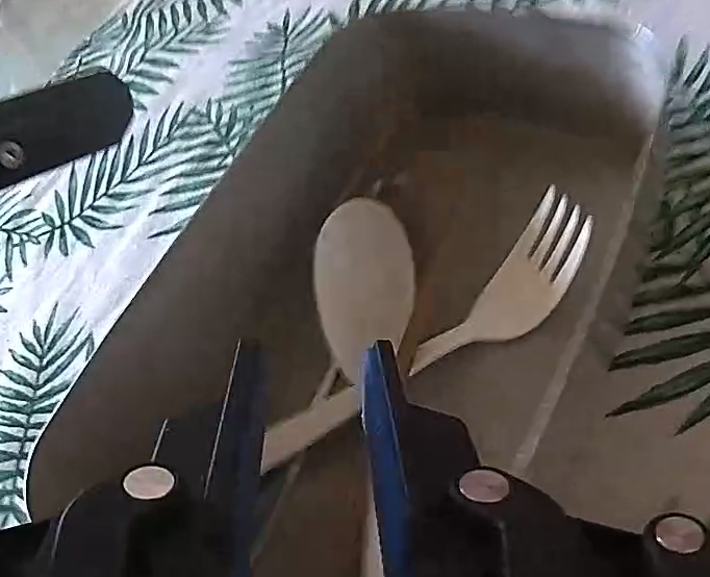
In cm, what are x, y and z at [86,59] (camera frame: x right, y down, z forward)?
(-19.6, -16.4, 41.7)

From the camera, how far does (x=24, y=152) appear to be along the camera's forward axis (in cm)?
11.5

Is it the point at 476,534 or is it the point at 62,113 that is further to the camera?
the point at 62,113

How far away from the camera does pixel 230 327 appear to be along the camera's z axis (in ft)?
0.703

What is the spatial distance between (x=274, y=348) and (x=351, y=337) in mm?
37

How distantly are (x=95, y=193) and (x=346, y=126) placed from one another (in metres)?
0.160

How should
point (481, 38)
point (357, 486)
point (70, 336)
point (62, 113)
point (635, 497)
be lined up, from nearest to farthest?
point (62, 113), point (635, 497), point (357, 486), point (481, 38), point (70, 336)

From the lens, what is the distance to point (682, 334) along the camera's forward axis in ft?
0.572

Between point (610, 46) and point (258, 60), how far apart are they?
208 mm

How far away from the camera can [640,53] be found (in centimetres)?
16.8

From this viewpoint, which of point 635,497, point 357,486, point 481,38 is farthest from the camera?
point 481,38

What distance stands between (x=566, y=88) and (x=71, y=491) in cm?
20.4

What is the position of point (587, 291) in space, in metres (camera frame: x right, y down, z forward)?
(0.072, 0.002, 0.191)

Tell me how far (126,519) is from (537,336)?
14.5 centimetres

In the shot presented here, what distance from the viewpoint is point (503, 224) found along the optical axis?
21.6 cm

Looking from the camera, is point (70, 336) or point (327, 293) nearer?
point (327, 293)

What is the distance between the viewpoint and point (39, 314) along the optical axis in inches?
11.09

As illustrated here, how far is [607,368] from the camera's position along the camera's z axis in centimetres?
17.9

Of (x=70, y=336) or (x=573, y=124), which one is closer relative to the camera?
(x=573, y=124)

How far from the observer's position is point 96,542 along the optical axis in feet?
0.221

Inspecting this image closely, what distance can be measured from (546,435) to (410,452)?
1.74 inches

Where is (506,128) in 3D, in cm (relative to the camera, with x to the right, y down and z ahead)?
(5.8, -5.9, 23.4)

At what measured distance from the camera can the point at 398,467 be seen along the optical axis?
3.61 inches
